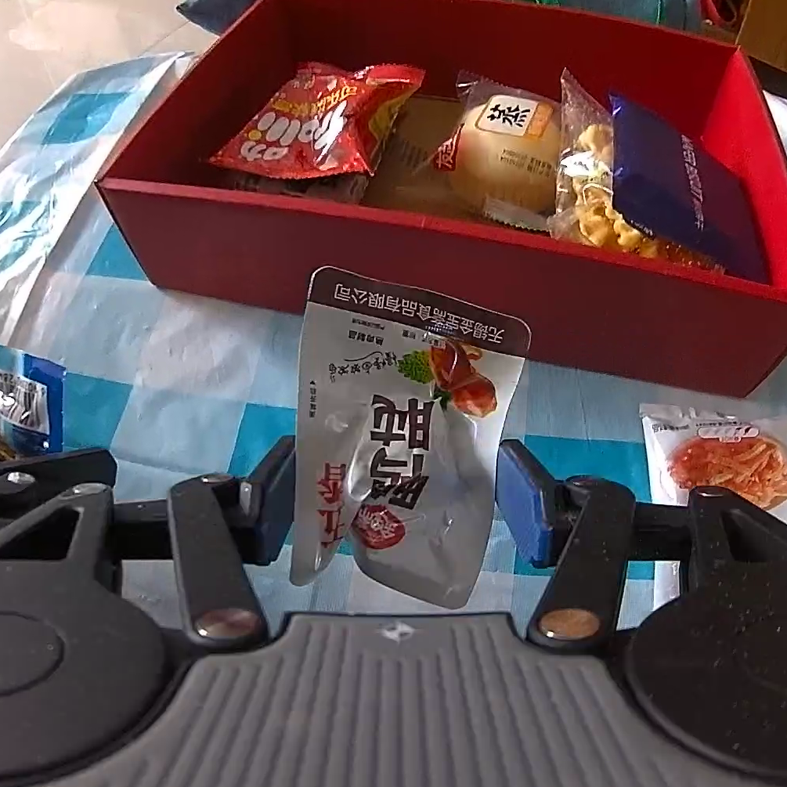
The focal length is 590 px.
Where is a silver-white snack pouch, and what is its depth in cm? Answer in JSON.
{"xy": [408, 438], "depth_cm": 13.6}
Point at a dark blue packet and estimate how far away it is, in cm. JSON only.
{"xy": [682, 187], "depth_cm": 20.2}
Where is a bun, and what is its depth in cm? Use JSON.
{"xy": [506, 156], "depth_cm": 24.3}
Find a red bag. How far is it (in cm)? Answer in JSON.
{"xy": [318, 128], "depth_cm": 25.6}
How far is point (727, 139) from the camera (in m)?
0.26
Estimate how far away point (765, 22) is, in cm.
60.6
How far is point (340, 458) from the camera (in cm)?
13.2
